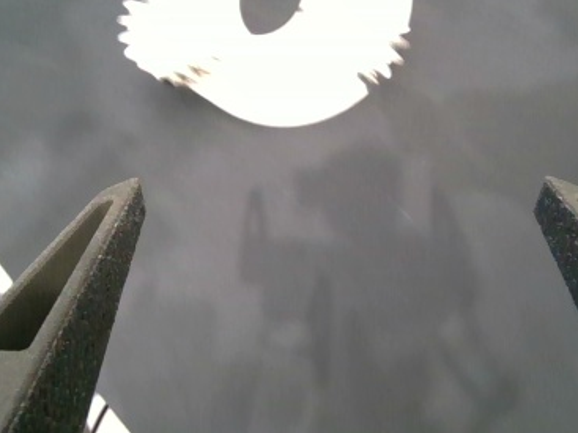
The point at x=282, y=93 is at a depth of 28.7 centimeters.
Measured in 3D, the distance from the point at x=82, y=139 to the point at x=251, y=251 is 12.6 centimeters.
The point at x=307, y=21 appears at a camera distance of 28.3 centimeters.
Relative to the camera, the point at x=569, y=240 sits at a depth of 10.9 centimeters.
From where the picture was taken, the point at x=251, y=251 is about 31.0 centimeters away.
The point at x=465, y=430 lies at roughly 30.2 centimeters from the camera.
The vector from the point at x=465, y=430 to the point at x=370, y=270 has a length of 11.2 centimeters.
From the viewpoint of this photo, the point at x=370, y=270 is 30.0 centimeters away.
